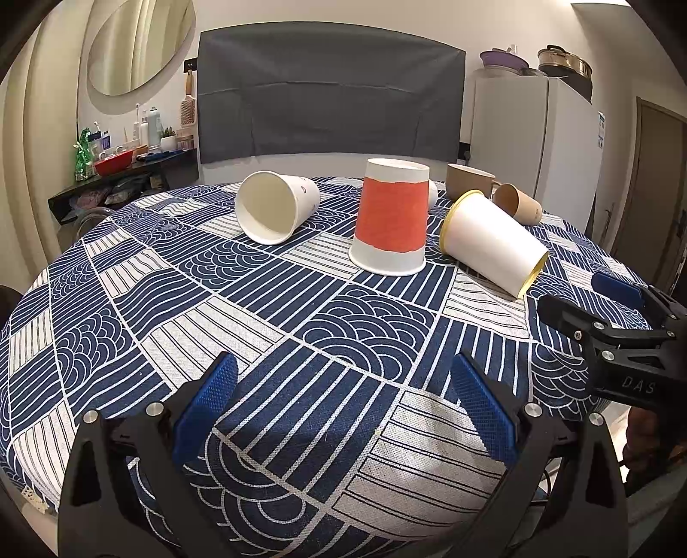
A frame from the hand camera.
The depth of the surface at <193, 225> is 12.1 inches.
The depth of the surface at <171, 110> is 29.5 inches.
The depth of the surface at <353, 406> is 4.6 inches.
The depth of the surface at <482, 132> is 38.2 inches.
